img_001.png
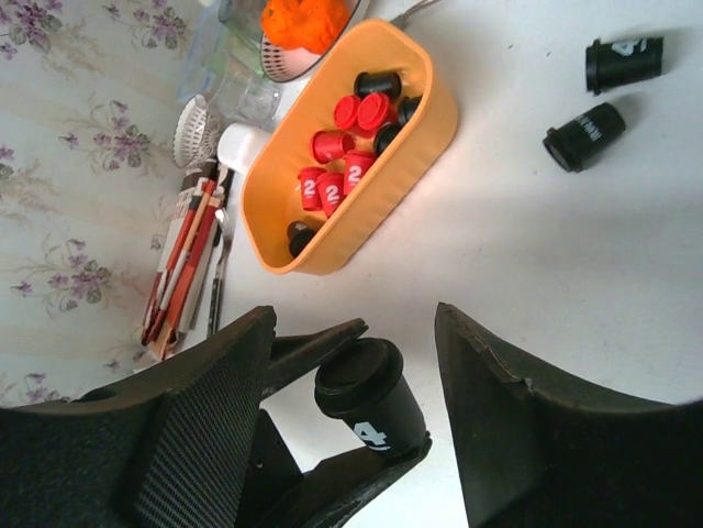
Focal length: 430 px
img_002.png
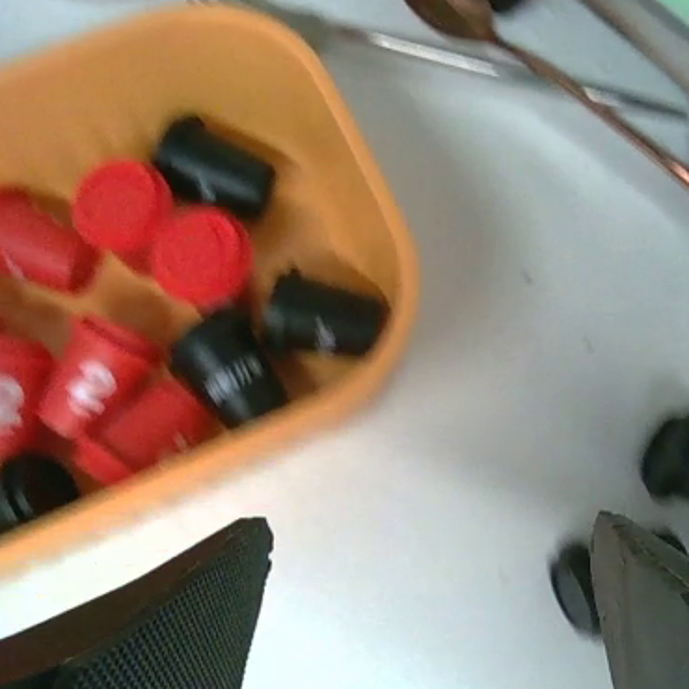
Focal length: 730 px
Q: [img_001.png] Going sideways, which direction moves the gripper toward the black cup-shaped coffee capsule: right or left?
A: right
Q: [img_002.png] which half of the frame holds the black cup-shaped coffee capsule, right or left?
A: left
